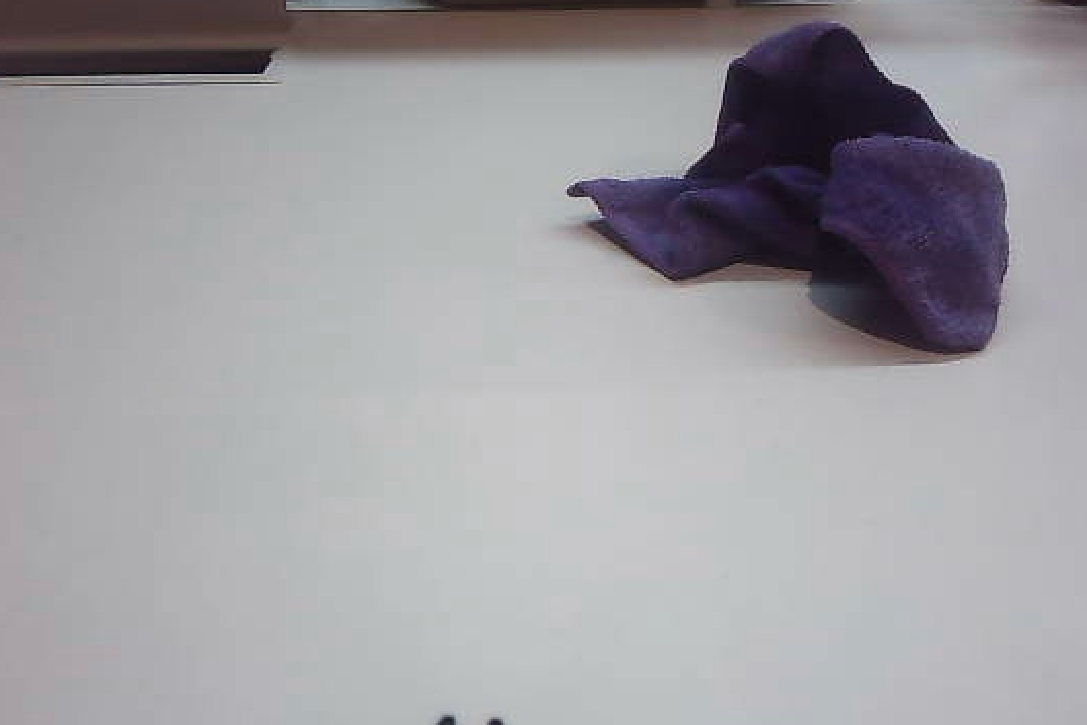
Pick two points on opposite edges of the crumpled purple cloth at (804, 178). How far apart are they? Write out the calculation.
Physical size ≈ 10.9 cm
Edge pixels: (779, 267), (846, 30)
Size in the image = √((846 - 779)² + (267 - 30)²) = 246 px
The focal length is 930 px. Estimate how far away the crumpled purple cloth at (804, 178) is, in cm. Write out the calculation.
Distance = focal length × physical size / size in the image = 930 × 10.9 / 246 = 41.2 cm
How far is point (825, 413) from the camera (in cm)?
32.8
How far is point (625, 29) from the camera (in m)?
0.679
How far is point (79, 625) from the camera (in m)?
0.256
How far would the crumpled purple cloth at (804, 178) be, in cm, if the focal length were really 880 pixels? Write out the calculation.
Distance = focal length × physical size / size in the image = 880 × 10.9 / 246 = 39.0 cm
